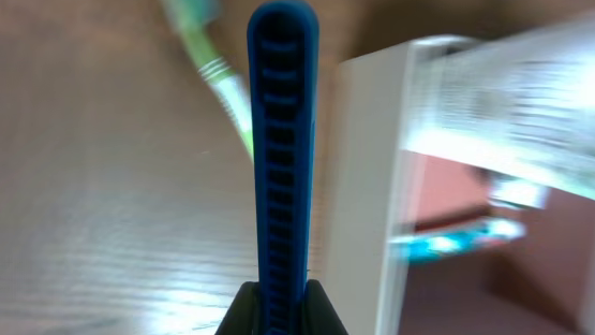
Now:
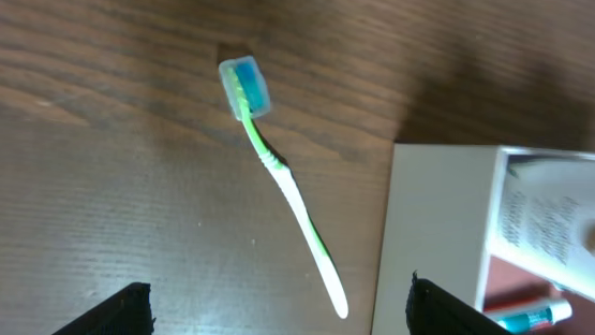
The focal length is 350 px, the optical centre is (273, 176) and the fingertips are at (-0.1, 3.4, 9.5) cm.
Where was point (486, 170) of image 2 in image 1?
[400, 68]
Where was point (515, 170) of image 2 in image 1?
[431, 62]
